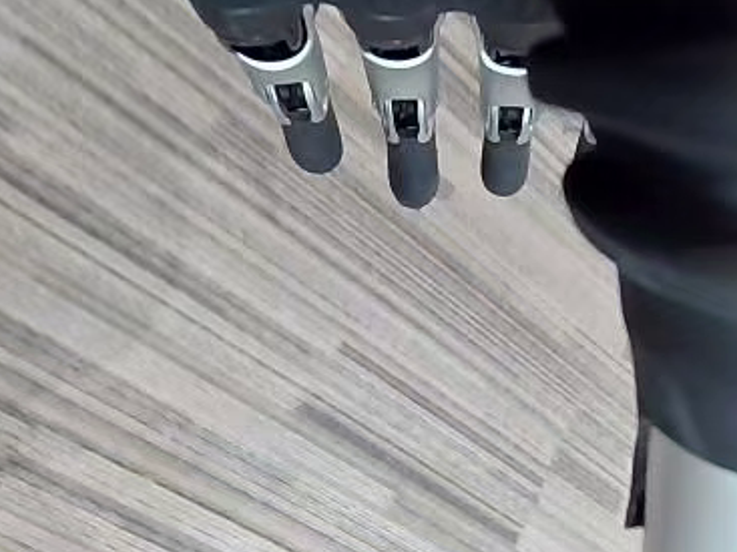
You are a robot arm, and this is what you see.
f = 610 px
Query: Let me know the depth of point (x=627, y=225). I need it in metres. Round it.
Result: ~0.06 m
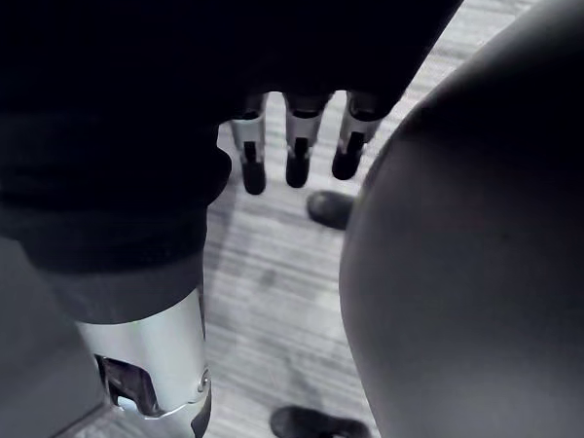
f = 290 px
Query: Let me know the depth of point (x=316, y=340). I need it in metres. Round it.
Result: ~0.58 m
